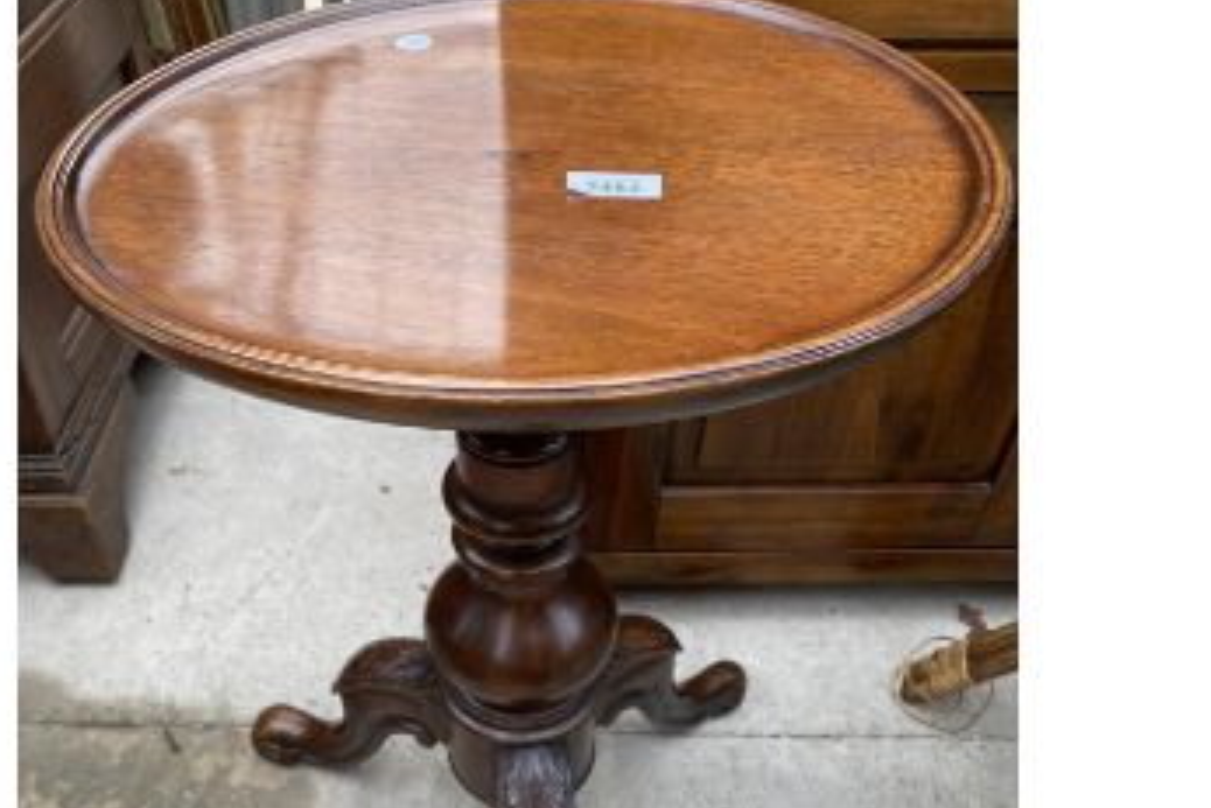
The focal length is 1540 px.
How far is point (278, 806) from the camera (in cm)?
125.2
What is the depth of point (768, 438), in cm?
125.6
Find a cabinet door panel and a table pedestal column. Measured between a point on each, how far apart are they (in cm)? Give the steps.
Cabinet door panel: pixel (880, 410), depth ≈ 123.9 cm
Table pedestal column: pixel (519, 715), depth ≈ 108.7 cm
Difference in the image plane ≈ 37.3 cm
Depth difference = 123.9 − 108.7 = 15.2 cm
Straight-line distance = √(difference in the image plane² + depth difference²) = √(37.3² + 15.2²) = 40.3 cm
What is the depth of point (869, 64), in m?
0.938
